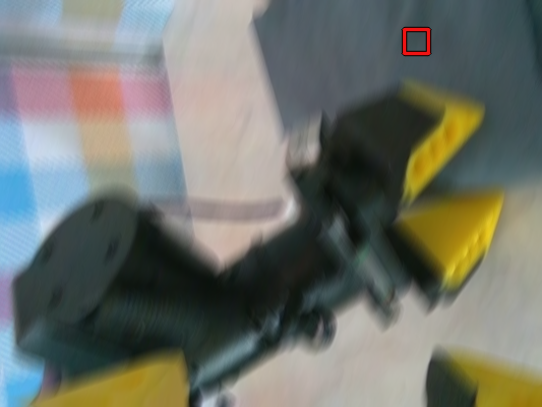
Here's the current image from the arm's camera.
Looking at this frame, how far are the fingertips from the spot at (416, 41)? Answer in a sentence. The gap is 24.1 cm.
